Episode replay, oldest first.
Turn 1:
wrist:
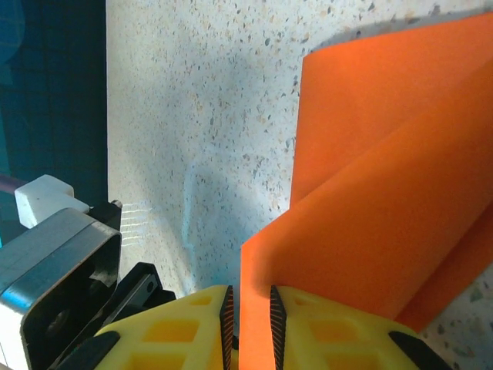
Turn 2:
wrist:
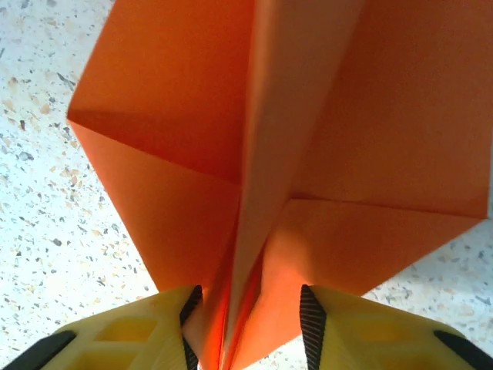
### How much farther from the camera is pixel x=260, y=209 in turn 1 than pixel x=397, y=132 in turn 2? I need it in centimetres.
6.3cm

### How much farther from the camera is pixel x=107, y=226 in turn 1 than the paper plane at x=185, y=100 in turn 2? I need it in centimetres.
4.0cm

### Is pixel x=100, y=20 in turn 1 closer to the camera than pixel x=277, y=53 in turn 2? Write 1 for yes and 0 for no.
0

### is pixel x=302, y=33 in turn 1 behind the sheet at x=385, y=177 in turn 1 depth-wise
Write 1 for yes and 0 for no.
1

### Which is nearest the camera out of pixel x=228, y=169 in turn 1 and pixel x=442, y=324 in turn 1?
Pixel x=442, y=324 in turn 1

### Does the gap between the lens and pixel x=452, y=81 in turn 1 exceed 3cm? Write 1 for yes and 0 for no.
1

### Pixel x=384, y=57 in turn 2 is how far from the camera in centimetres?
7.2cm

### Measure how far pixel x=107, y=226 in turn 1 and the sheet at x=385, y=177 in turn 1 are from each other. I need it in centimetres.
9.4cm

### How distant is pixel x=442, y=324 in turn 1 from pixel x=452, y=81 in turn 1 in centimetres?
5.7cm

